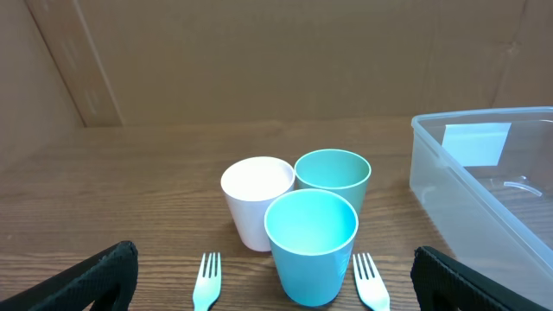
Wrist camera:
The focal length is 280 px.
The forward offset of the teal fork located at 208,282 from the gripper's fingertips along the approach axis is 12.1 centimetres.
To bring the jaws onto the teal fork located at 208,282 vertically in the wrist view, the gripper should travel 15.9 centimetres down.
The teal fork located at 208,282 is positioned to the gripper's left.
